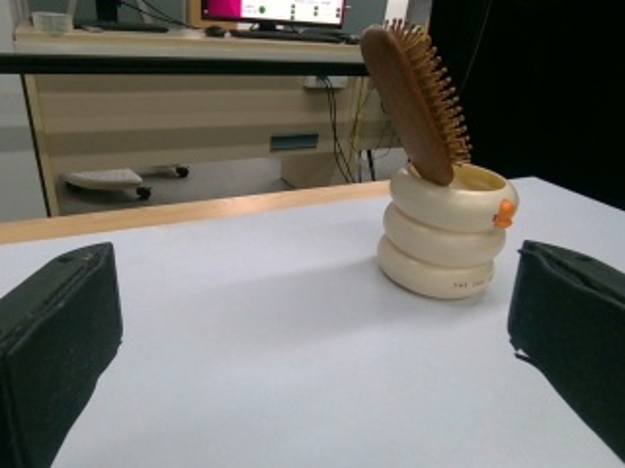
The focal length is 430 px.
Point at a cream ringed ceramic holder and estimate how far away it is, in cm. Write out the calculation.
Location: (444, 221)
Edges: (383, 217), (504, 241)
Size in pixels = √((504 − 383)² + (241 − 217)²) = 123 px
Real size ≈ 9.8 cm
Depth = focal length × real size / size in pixels = 430 × 9.8 / 123 = 34.3 cm
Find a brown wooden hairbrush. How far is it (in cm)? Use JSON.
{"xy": [407, 73], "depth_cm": 28.1}
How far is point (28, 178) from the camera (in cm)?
132.1
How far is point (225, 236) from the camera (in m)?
0.444
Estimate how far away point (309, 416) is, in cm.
25.0
